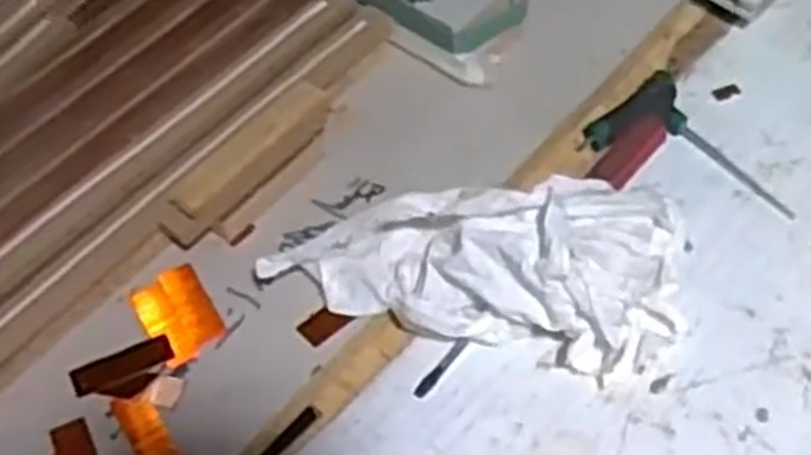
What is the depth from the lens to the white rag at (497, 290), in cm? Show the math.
Edge pixels: (257, 261), (655, 367)
Actual size across the view ≈ 21.8 cm
Size in pixels = √((655 - 257)² + (367 - 261)²) = 412 px
Focal length ≈ 1060 px
Depth = focal length · actual size / size in pixels = 1060 · 21.8 / 412 = 56.1 cm
